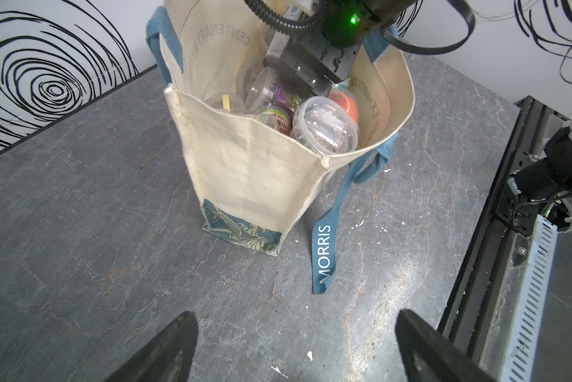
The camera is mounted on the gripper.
<question>Tell me whether the jaws would still fall short of the cream canvas bag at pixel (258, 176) once pushed 20 cm along their axis. (yes/no)</question>
<answer>No.</answer>
<question>how far sideways is the cream canvas bag from the tool tip
Roughly is fine.</question>
<answer>3 cm left.</answer>
